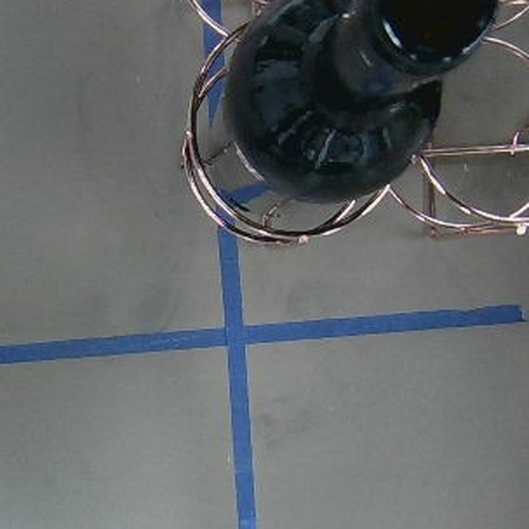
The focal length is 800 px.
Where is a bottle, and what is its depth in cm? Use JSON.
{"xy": [340, 63], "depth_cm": 20.7}
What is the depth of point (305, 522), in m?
0.442
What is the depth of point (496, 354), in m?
0.432
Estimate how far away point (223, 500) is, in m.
0.442
